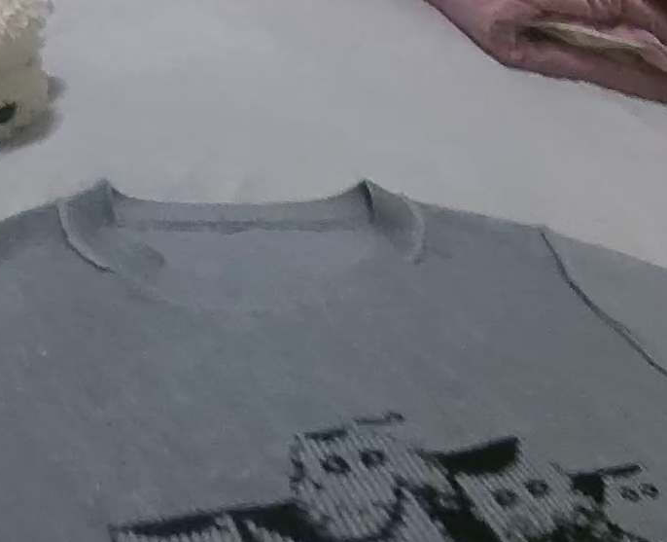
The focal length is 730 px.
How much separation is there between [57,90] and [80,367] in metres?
0.320

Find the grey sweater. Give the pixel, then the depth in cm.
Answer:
(154,406), 26.5 cm

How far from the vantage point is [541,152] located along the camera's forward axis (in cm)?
59.4

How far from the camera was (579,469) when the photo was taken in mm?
283

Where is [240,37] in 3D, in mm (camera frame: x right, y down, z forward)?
(-87, -236, 701)

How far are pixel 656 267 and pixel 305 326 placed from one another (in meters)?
0.254

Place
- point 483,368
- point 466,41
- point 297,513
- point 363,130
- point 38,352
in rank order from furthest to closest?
point 466,41 > point 363,130 > point 483,368 > point 38,352 > point 297,513

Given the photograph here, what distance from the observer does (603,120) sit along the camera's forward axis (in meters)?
0.730

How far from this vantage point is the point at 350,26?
2.683 feet

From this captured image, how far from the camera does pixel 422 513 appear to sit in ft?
0.813

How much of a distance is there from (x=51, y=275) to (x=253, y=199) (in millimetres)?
139

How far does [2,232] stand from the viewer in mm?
325

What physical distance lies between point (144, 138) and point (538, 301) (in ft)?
0.880

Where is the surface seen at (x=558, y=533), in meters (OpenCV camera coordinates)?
(0.086, 0.094, 0.250)

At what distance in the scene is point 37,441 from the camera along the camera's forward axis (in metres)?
0.238

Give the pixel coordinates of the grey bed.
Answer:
[251, 75]

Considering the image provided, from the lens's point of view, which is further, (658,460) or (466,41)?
(466,41)

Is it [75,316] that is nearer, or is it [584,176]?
[75,316]

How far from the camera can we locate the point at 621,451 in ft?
0.976
